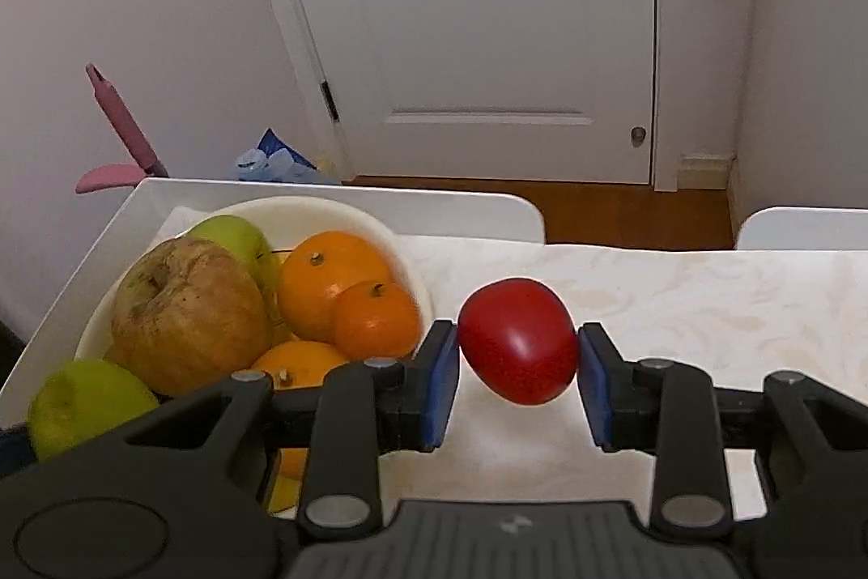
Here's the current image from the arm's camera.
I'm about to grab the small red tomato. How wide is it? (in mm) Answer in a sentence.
The real-world width of the small red tomato is close to 25 mm.

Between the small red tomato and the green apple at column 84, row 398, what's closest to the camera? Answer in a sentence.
In the comparison between the small red tomato and the green apple at column 84, row 398, the closer to the camera is the small red tomato.

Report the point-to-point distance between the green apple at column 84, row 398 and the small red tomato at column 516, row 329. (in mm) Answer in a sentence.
The small red tomato at column 516, row 329 lies at a distance from the green apple at column 84, row 398 of about 145 mm.

